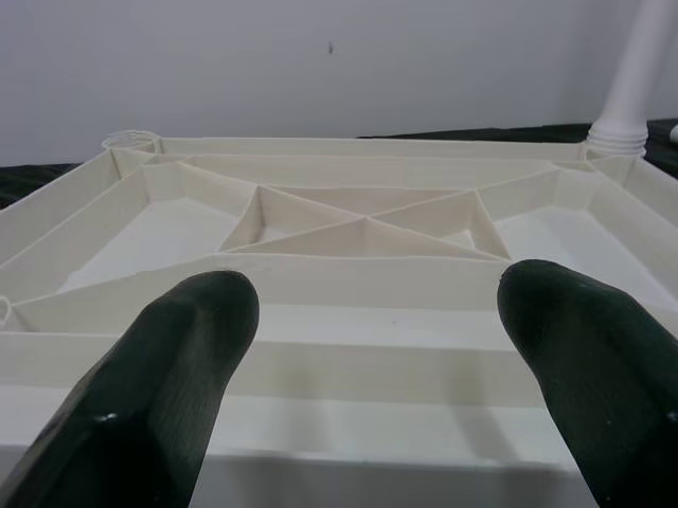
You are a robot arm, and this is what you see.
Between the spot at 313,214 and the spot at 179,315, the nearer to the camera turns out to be the spot at 179,315.
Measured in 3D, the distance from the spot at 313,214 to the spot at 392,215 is five centimetres.
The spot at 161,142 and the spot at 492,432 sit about thirty-four centimetres from each other.
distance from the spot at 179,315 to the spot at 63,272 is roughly twenty-two centimetres
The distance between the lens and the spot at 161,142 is thirty-seven centimetres.
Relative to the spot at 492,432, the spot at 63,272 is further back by nine centimetres.
